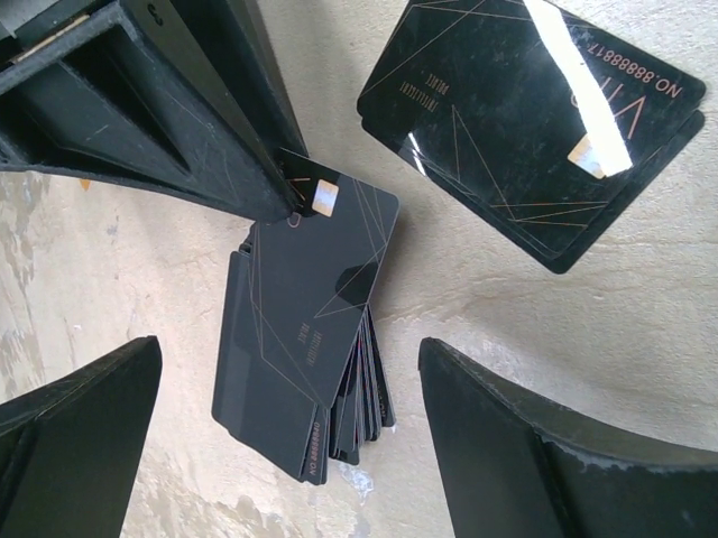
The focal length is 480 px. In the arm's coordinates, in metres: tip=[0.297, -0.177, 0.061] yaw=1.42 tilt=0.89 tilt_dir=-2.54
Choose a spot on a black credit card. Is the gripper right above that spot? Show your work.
Black credit card: pixel (518, 103)
Spot straight below the gripper: (344, 326)
Error right in the image ≈ 0.045 m
Error up in the image ≈ 0.075 m
Image right, in the arm's axes = (cos(yaw), sin(yaw)) = (cos(1.42), sin(1.42)) = (0.150, 0.989)
Image up, in the arm's axes = (-sin(yaw), cos(yaw)) = (-0.989, 0.150)
Move = error right × image right + error up × image up = 0.045 × (0.150, 0.989) + 0.075 × (-0.989, 0.150) = (-0.067, 0.056) m
Target = tip + move = (0.297, -0.177) + (-0.067, 0.056) = (0.230, -0.121) m
Length of the move = √((-0.067)² + 0.056²) = 0.087 m
Lined up (within 0.02 m)? 0.087 ≥ 0.02, so no
